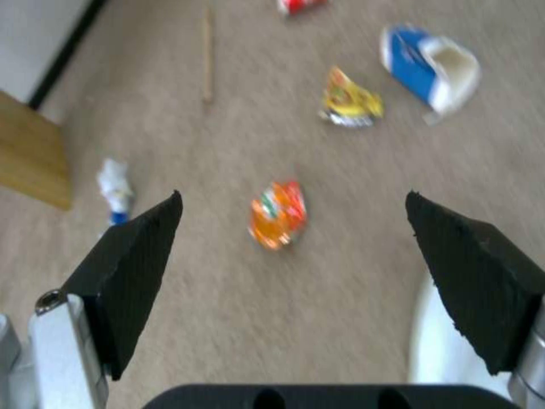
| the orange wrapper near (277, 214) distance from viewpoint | 17 in |
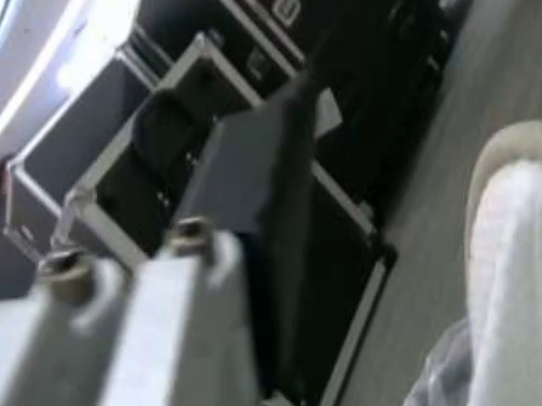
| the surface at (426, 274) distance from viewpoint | 55 in |
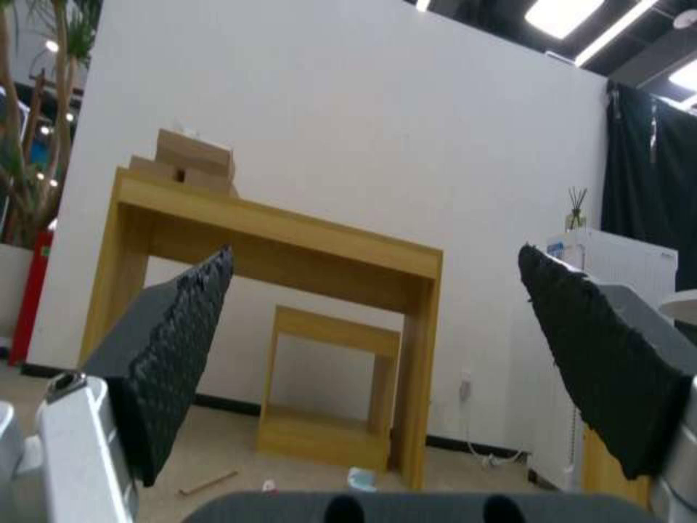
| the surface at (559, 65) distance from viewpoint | 96 in |
